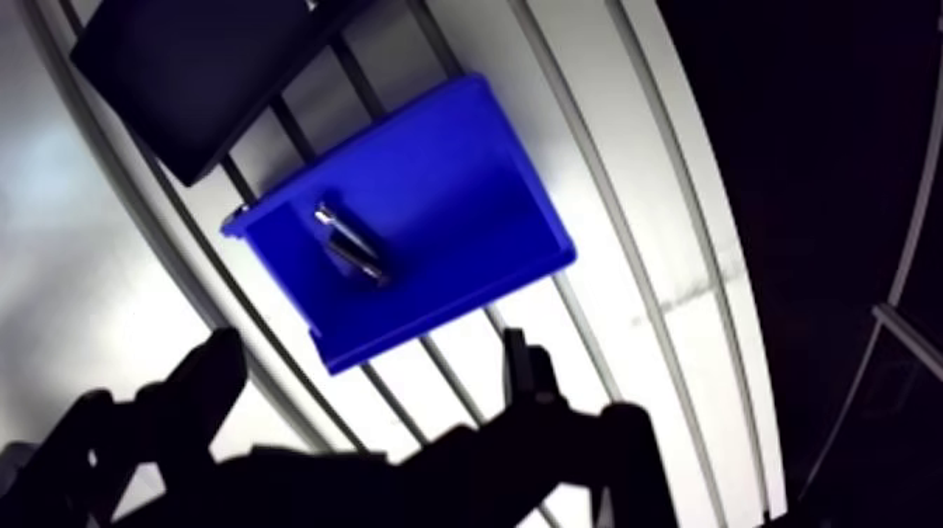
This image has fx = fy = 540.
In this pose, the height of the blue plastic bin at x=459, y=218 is seven centimetres.
